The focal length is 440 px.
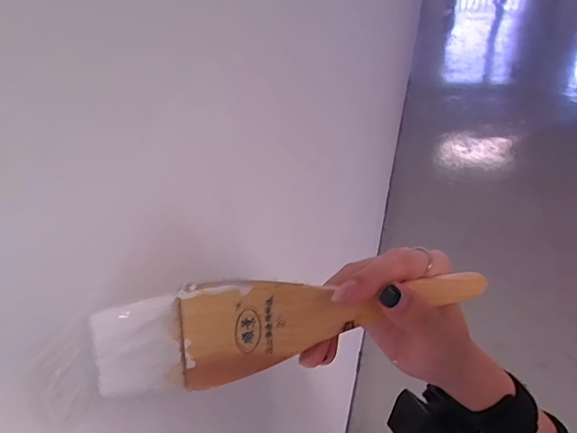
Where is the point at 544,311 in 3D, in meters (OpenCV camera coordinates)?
(0.917, 0.342, 1.592)

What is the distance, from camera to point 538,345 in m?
1.555

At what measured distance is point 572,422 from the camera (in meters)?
1.434

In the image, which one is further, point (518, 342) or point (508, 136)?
point (508, 136)

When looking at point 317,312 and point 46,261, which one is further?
point 46,261

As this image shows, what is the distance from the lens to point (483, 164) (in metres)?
2.335

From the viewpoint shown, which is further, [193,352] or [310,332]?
[310,332]

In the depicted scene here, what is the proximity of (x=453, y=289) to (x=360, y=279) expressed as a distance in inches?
2.56

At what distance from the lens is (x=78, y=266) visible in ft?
6.406

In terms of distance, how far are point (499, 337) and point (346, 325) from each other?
1.605 meters

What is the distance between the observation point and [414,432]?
0.317 metres

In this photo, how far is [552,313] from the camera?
1.589 metres

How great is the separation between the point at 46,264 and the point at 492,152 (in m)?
2.250

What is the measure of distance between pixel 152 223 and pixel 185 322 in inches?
92.30

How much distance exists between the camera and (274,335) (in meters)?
0.206

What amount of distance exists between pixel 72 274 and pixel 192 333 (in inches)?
76.11

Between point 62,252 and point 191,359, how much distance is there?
6.440 ft

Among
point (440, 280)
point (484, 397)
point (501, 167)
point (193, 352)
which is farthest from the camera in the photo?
point (501, 167)

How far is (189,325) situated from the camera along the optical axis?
0.188m

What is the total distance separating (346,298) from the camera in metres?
0.207

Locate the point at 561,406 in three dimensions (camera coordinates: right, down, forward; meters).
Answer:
(0.900, 0.626, 1.465)

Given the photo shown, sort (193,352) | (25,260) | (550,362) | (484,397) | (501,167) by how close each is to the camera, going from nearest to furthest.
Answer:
(193,352) < (484,397) < (550,362) < (25,260) < (501,167)

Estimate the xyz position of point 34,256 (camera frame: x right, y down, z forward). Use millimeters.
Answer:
(-1049, 165, 1836)
